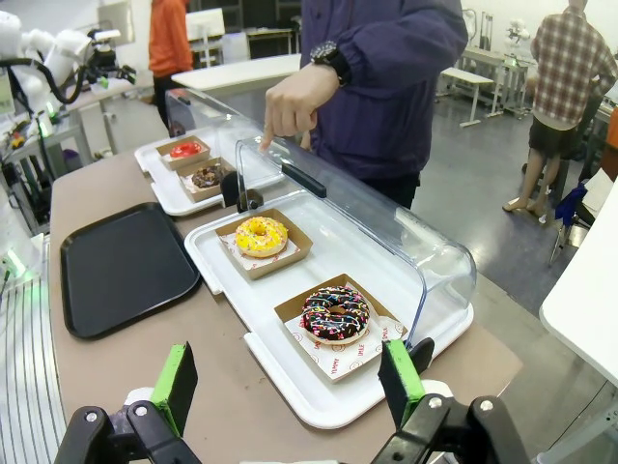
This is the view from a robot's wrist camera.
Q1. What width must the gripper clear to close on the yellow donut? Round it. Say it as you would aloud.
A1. nine centimetres

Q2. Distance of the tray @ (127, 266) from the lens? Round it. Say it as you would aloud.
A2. sixty centimetres

